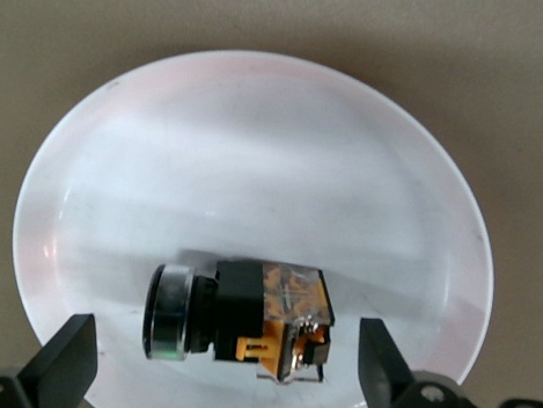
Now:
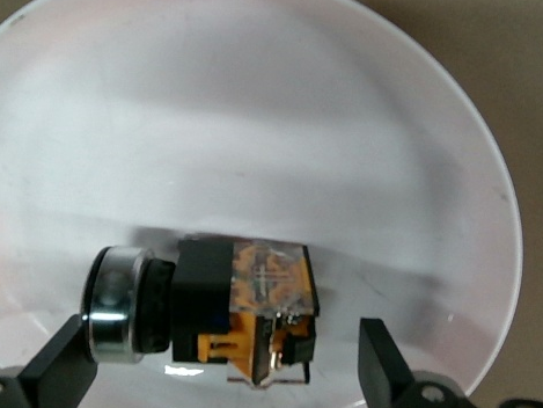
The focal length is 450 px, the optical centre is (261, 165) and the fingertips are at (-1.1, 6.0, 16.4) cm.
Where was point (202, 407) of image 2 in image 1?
[220, 407]
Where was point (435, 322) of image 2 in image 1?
[424, 337]
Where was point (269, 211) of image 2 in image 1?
[291, 240]
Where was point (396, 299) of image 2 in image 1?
[392, 317]
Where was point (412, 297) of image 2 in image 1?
[406, 316]
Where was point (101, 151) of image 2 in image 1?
[157, 185]
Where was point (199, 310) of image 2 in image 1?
[240, 317]
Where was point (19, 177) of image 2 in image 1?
[85, 203]
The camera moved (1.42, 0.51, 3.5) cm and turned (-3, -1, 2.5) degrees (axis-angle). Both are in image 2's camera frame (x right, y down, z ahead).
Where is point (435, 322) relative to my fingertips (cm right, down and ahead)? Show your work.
In image 1: (424, 337)
Lens distortion: small
Without the rotation = (424, 337) rotated by (3, 1, -2.5) degrees = (437, 304)
Disparity in y = 304 - 322 = -18 px
Pixels from centre = 304 - 165 = 139 px
Depth = (focal length * move down - pixels from centre * move ahead) / disparity = (450 * 0.51 - 139 * 3.5) / (-18) = (229.5 - 486.5) / (-18) = -257 / (-18) = 14.3 cm
Right of the camera = (x - centre x) * depth / focal length = (435 - 261) * 14.3 / 450 = 5.5 cm
Down from the camera = (y - centre y) * depth / focal length = (322 - 165) * 14.3 / 450 = 5.0 cm
From the fingertips = (right, down, depth) - fingertips = (5.5, 5.0, 14.3) - (-1.1, 6.0, 16.4) = (6.6, -1.0, -2.1) cm
Between the fingers? no
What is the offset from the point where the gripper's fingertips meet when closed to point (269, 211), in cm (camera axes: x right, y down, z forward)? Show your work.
In image 1: (291, 240)
Lens distortion: small
Without the rotation = (291, 240) rotated by (3, 1, -2.5) degrees = (301, 215)
Disparity in x = 301 - 269 = 32 px
Pixels from centre = 301 - 261 = 40 px
Depth = (focal length * move right - pixels from centre * move ahead) / disparity = (450 * 1.42 - 40 * 3.5) / 32 = (639 - 140) / 32 = 499 / 32 = 15.6 cm
Right of the camera = (x - centre x) * depth / focal length = (269 - 261) * 15.6 / 450 = 0.3 cm
Down from the camera = (y - centre y) * depth / focal length = (211 - 165) * 15.6 / 450 = 1.6 cm
From the fingertips = (right, down, depth) - fingertips = (0.3, 1.6, 15.6) - (-1.1, 6.0, 16.4) = (1.4, -4.4, -0.8) cm
Between the fingers? no
